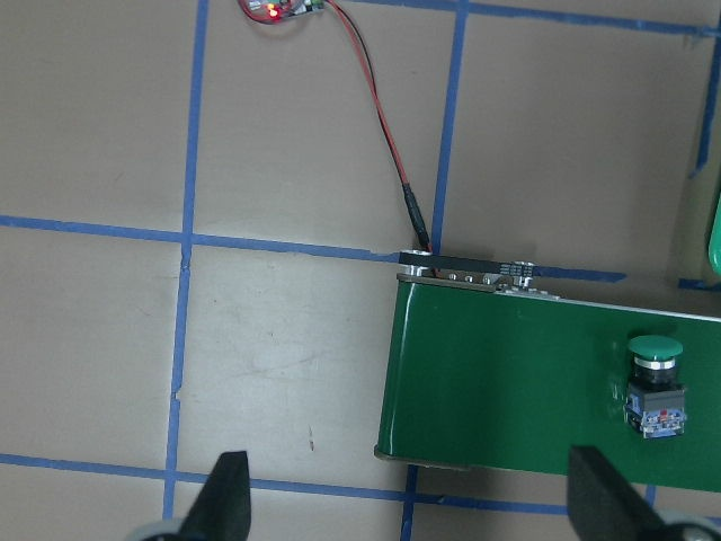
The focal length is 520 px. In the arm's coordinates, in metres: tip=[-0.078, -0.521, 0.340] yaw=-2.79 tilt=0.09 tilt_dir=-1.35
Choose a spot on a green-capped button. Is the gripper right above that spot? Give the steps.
Green-capped button: pixel (651, 346)
Where the gripper would land: (375, 322)
Gap right in the picture ≈ 0.225 m
Gap up in the picture ≈ -0.016 m
Picture right, in the arm's axes = (cos(yaw), sin(yaw)) = (cos(-2.79), sin(-2.79)) = (-0.939, -0.344)
Picture up, in the arm's axes = (-sin(yaw), cos(yaw)) = (0.344, -0.939)
Move = gap right × picture right + gap up × picture up = 0.225 × (-0.939, -0.344) + (-0.016) × (0.344, -0.939) = (-0.217, -0.062) m
New position = tip + move = (-0.078, -0.521) + (-0.217, -0.062) = (-0.295, -0.583) m
Distance to move = √((-0.217)² + (-0.062)²) = 0.226 m
Lined up (within 0.02 m)? 0.226 ≥ 0.02, so no
